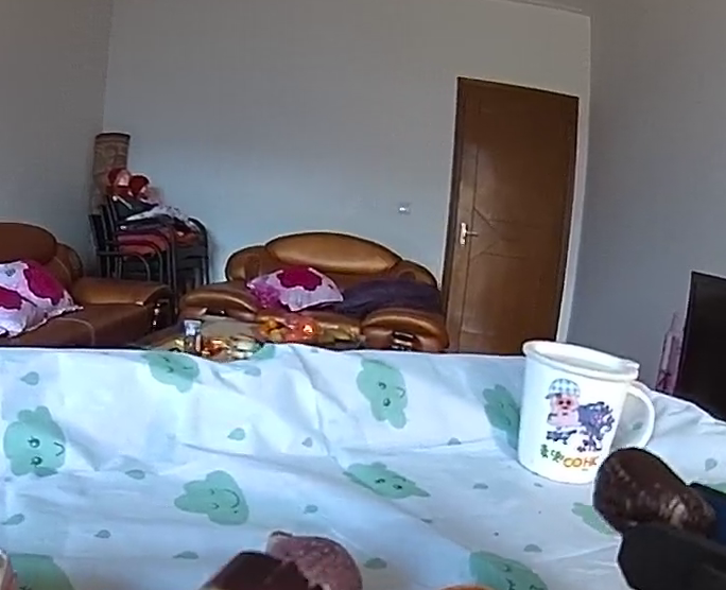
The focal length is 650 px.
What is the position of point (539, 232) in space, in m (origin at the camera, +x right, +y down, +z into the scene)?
(1.267, -0.482, 4.556)

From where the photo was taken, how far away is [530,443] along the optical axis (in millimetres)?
513

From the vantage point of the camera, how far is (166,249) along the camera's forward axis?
13.498ft

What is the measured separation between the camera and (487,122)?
14.848ft

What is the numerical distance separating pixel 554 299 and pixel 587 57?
183.6 centimetres

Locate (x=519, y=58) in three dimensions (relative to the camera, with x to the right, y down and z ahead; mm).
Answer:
(1180, -1762, 4476)

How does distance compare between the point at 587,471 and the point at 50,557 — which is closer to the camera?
the point at 50,557

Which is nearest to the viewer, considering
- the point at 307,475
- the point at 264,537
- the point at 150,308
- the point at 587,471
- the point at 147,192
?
the point at 264,537

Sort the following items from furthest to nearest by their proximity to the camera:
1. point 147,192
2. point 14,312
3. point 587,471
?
point 147,192, point 14,312, point 587,471

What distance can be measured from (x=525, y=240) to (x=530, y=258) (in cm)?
13.0

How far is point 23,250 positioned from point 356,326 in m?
1.867

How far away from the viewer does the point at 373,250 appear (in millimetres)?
4247

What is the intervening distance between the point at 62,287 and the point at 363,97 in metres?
2.496

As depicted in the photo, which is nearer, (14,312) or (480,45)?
(14,312)

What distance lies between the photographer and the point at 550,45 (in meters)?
4.444

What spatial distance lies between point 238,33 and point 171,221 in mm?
1575

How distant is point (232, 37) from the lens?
457.9 centimetres

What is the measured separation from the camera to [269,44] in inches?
179.61

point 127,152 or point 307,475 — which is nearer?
point 307,475

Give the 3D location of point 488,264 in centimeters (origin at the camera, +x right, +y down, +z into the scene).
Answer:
(89.3, -23.7, 458.5)

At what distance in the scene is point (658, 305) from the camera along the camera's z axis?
3.024 metres

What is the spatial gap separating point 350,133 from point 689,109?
2454 mm

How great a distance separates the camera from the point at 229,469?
16.42 inches
